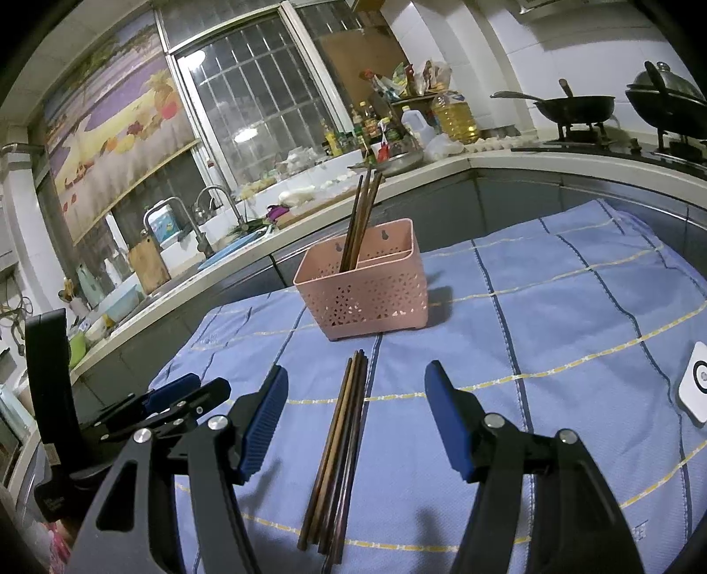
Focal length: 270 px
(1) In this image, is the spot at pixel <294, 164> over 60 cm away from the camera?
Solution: Yep.
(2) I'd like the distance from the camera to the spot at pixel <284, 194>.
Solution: 110.3 cm.
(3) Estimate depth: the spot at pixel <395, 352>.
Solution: 33.1 cm.
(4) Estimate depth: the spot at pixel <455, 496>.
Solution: 16.6 cm.
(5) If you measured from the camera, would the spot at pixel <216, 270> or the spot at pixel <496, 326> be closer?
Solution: The spot at pixel <496, 326>.
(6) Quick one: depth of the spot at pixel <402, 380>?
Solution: 29.2 cm.
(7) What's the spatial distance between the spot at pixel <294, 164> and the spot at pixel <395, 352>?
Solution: 114.9 cm.
